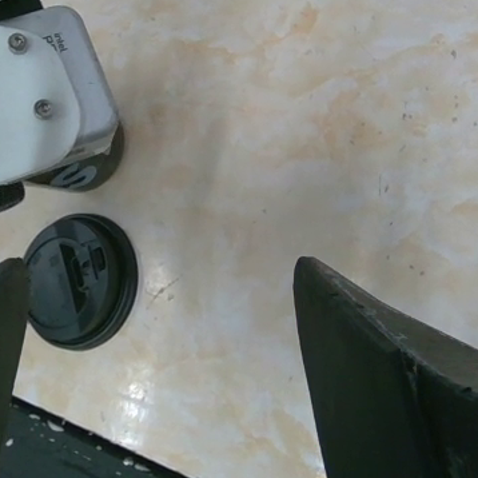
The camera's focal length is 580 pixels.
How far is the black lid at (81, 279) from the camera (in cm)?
36.8
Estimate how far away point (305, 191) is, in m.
0.329
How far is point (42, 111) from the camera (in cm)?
16.5
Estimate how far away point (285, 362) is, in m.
0.313
